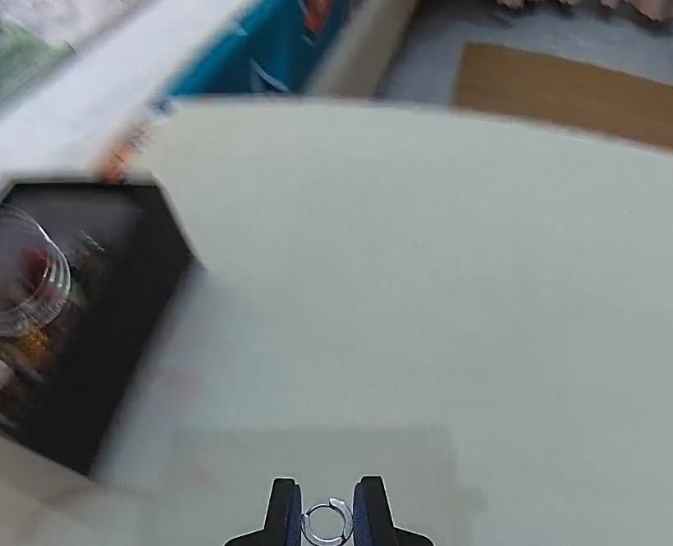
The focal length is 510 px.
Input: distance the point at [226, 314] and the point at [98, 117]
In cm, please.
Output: The real-world distance between the point at [226, 314] and the point at [98, 117] is approximately 24.7cm.
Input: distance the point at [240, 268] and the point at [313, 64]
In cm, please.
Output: The real-world distance between the point at [240, 268] and the point at [313, 64] is approximately 50.3cm.
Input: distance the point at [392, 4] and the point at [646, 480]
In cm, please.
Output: The real-world distance between the point at [392, 4] and the point at [646, 480] is approximately 105.2cm.
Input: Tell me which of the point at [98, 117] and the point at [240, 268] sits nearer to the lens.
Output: From the camera's viewpoint, the closer of the point at [98, 117] and the point at [240, 268] is the point at [240, 268].
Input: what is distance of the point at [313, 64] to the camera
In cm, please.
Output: Along the camera's viewing axis, the point at [313, 64] is 65.7cm out.
